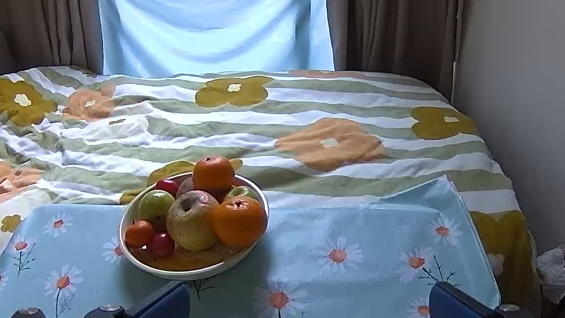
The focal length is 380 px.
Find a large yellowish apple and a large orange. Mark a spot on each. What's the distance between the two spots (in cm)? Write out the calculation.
Large yellowish apple: pixel (189, 221), depth ≈ 41.4 cm
Large orange: pixel (239, 219), depth ≈ 39.9 cm
Difference across the image ≈ 6.2 cm
Depth difference = 41.4 - 39.9 = 1.5 cm
Straight-line distance = sqrt(difference across the image^2 + depth difference^2) = sqrt(6.2^2 + 1.5^2) = 6.4 cm
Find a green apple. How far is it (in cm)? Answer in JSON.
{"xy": [155, 206], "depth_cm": 45.4}
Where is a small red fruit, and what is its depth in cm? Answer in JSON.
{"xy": [164, 246], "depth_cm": 43.0}
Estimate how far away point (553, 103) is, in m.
0.83
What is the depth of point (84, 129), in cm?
111.3
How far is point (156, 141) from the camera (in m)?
1.05
